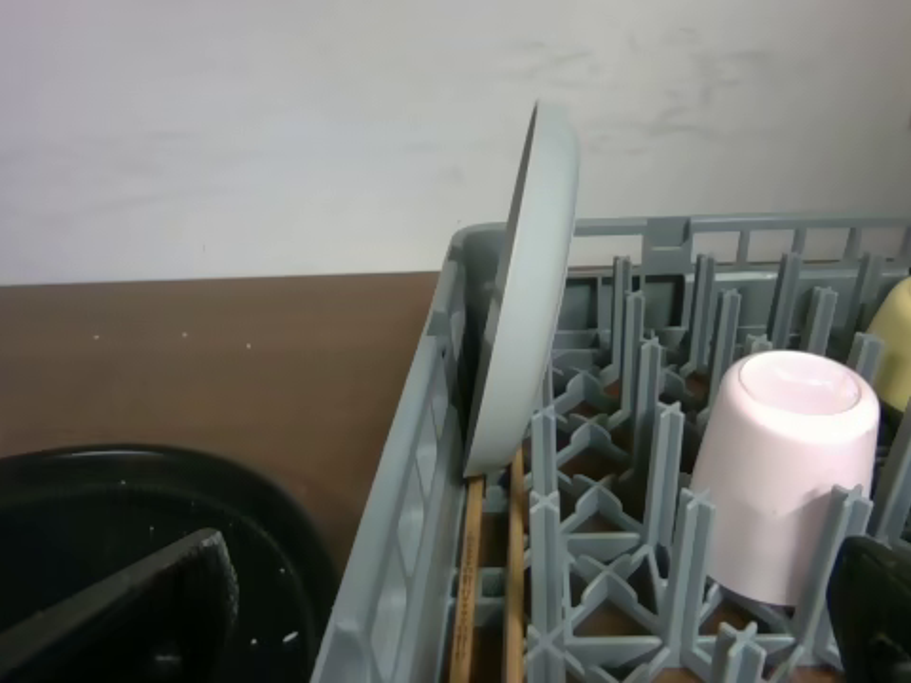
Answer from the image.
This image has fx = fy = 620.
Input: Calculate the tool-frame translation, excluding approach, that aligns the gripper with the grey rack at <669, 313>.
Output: right 10.9 centimeters; down 10.5 centimeters
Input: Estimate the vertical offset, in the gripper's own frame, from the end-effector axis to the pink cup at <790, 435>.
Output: down 4.9 centimeters
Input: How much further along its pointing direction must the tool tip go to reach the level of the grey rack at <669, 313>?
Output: 36.1 centimeters
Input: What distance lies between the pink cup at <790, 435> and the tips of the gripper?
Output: 15.3 centimeters
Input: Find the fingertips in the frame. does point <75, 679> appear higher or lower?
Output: lower
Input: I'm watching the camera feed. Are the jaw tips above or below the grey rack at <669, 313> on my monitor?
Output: below
